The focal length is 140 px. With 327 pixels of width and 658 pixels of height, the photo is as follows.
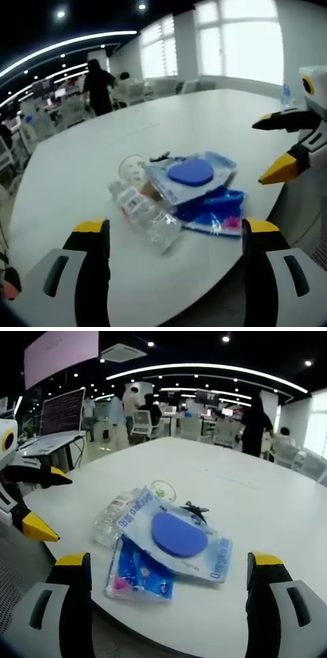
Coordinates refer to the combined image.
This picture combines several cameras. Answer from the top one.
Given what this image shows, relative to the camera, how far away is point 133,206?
21.8 centimetres

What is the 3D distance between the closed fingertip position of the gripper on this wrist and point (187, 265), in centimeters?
11.5

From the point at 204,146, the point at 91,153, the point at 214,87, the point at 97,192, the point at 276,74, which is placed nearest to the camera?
the point at 97,192

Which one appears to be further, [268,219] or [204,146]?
[204,146]

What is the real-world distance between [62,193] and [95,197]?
12.7cm

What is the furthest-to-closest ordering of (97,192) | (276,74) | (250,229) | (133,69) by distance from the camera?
(133,69), (276,74), (97,192), (250,229)

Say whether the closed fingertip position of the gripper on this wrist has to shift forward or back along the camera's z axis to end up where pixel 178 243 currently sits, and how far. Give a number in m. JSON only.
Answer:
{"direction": "forward", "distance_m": 0.080}

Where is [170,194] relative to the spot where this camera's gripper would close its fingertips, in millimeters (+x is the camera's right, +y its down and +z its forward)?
(4, 2, 102)

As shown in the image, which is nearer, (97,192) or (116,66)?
(97,192)

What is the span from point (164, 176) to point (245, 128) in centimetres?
46.9

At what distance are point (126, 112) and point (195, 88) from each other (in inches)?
40.63

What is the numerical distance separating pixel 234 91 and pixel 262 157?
154.2cm

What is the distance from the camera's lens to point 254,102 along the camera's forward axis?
38.25 inches

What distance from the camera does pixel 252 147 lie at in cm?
40.8

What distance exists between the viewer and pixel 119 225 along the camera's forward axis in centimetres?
24.6

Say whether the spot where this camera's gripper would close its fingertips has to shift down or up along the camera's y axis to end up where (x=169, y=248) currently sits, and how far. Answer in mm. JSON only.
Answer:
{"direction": "down", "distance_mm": 87}

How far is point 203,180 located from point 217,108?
2.384 ft

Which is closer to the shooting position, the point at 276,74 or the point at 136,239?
the point at 136,239

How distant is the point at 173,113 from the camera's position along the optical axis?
776 mm

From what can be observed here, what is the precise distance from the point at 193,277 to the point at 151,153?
0.355m

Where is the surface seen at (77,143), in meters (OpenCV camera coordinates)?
(-0.420, -0.094, 0.614)

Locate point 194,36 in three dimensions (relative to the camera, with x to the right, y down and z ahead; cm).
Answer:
(56.8, -257.5, 205.8)

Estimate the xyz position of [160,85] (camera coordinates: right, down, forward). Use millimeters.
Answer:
(-86, -1571, 2628)

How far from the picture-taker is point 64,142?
0.667 m

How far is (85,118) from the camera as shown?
2635 millimetres

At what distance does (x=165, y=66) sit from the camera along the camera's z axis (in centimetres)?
311.3

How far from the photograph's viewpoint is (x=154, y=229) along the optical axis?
0.203 m
